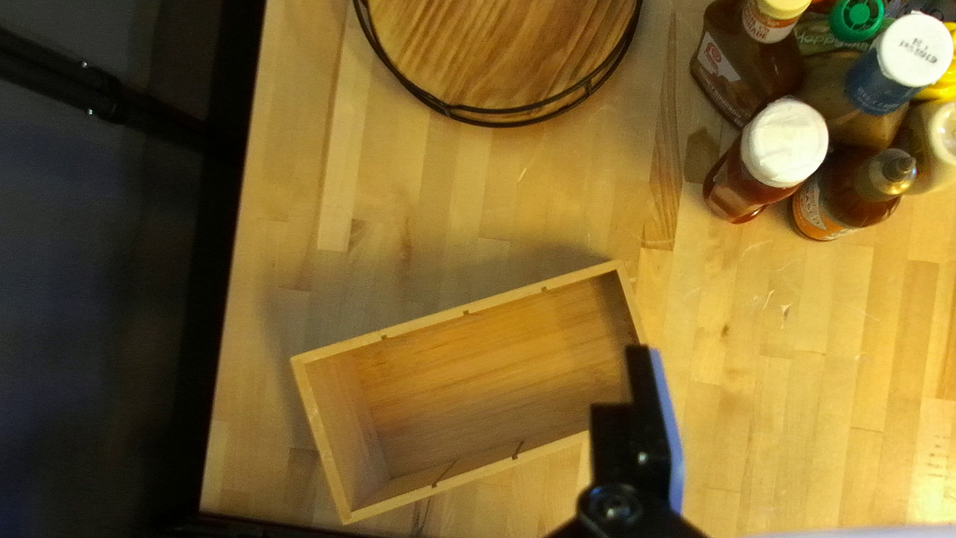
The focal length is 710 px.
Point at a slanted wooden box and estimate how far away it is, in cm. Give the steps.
Pixel: (445, 396)
Edge pixels: (315, 441), (639, 341)
Apparent span = sqrt((639 - 315)**2 + (441 - 341)**2) = 339 px
Actual span ~ 27.0 cm
Distance from the camera = focal length * actual span / apparent span = 710 * 27.0 / 339 = 56.5 cm
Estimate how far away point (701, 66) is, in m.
0.58
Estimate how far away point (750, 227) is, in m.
0.61
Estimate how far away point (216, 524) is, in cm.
61.4
